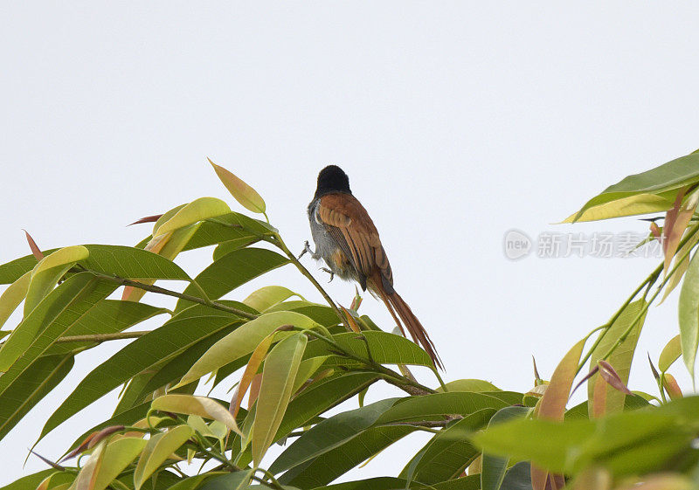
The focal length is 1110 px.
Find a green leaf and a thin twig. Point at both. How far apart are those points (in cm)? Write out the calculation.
Green leaf: pixel (141, 357), depth: about 93.0 cm
Thin twig: pixel (173, 293), depth: about 92.4 cm
Difference across the image: about 6.0 cm
Depth difference = 93.0 - 92.4 = 0.6 cm
Total distance = sqrt(difference across the image^2 + depth difference^2) = sqrt(6.0^2 + 0.6^2) = 6.0 cm
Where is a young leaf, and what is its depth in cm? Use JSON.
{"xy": [244, 341], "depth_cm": 80.9}
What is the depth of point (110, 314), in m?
0.955
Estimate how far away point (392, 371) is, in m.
0.911
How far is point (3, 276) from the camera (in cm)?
93.5
